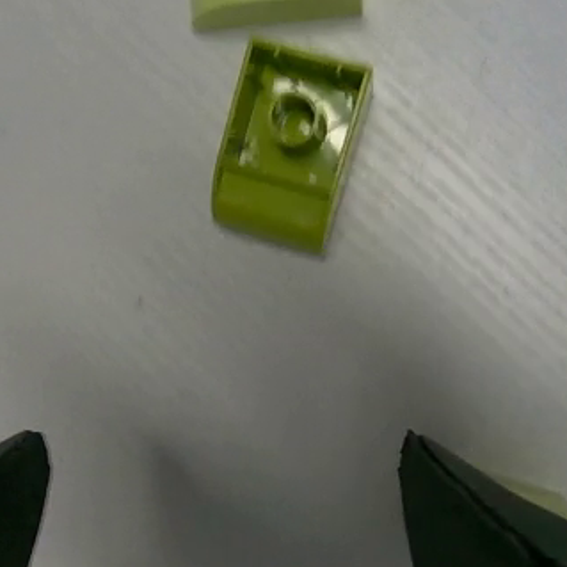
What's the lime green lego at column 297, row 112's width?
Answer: 3.2 centimetres
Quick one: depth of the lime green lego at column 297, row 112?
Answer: 17.7 centimetres
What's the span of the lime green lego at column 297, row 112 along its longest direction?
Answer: 4.7 centimetres
